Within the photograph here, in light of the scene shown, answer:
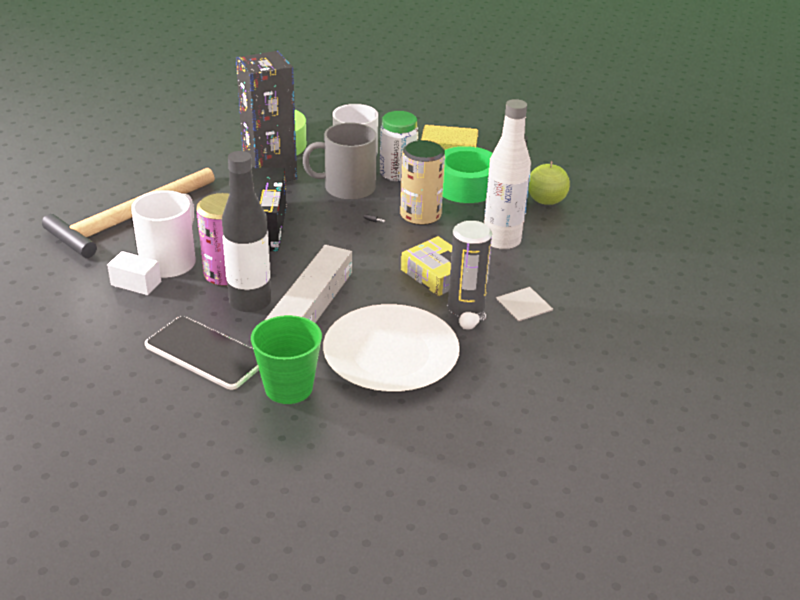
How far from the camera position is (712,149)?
6.021 ft

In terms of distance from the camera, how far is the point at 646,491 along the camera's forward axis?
3.794ft

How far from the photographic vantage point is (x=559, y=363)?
4.381 feet

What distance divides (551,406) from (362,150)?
22.32 inches

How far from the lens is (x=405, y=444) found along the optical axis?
47.46 inches

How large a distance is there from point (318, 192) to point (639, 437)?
71.0cm

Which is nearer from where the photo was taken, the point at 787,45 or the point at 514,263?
the point at 514,263

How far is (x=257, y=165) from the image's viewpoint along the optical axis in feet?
5.421

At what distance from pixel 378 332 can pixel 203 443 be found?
29.8 centimetres

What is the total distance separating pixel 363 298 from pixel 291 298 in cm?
12.0

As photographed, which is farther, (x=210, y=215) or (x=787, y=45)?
(x=787, y=45)

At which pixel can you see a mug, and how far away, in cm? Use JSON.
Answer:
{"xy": [347, 162], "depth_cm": 161.5}

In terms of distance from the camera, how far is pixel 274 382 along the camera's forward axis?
1230mm

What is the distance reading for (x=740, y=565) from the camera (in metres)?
1.075

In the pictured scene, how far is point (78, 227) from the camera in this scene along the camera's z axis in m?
1.520

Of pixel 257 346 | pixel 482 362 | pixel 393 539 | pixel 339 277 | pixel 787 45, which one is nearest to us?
pixel 393 539

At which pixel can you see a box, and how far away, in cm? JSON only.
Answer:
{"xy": [429, 264], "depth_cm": 145.5}

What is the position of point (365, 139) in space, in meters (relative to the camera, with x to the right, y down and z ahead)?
(-0.058, -0.269, 1.672)

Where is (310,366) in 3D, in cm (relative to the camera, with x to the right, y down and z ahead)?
(-11.0, 8.2, 122.7)
